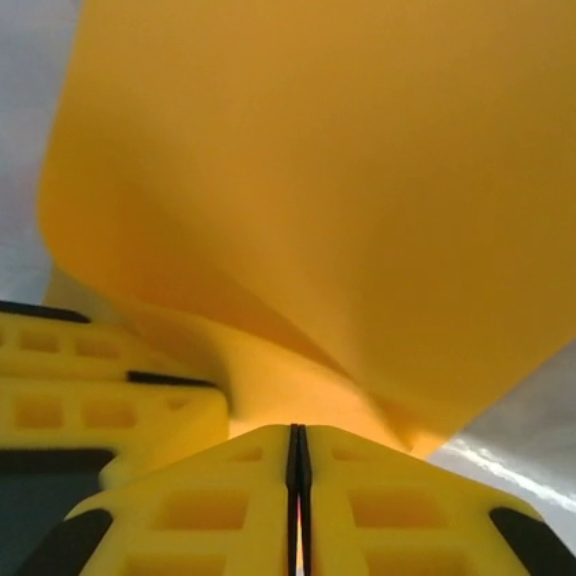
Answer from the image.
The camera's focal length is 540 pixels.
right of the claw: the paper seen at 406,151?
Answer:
yes
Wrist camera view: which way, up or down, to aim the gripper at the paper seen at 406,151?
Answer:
up
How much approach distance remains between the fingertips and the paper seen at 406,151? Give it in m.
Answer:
0.007m
